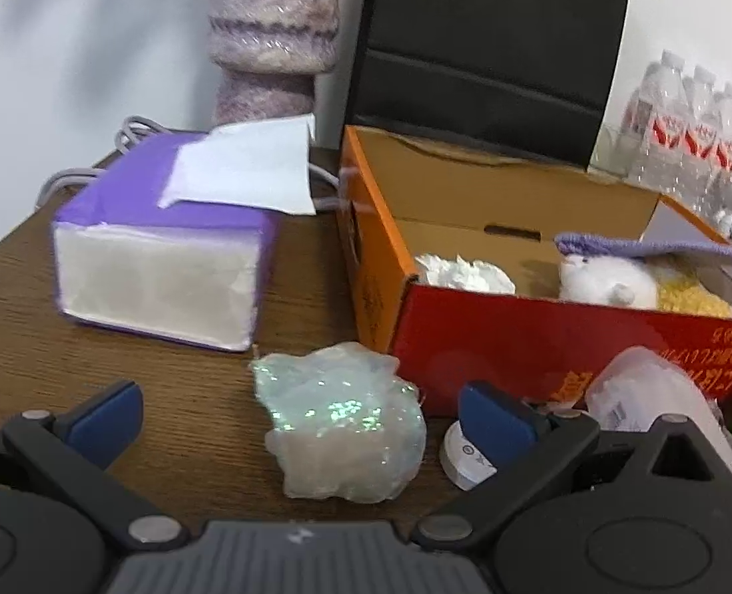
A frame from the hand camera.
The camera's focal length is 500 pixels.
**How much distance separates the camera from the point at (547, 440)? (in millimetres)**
89mm

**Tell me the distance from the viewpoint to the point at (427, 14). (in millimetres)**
405mm

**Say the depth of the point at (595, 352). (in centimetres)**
21.3cm

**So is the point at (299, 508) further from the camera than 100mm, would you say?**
yes

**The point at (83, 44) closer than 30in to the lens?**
yes

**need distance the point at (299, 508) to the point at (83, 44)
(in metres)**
0.602m

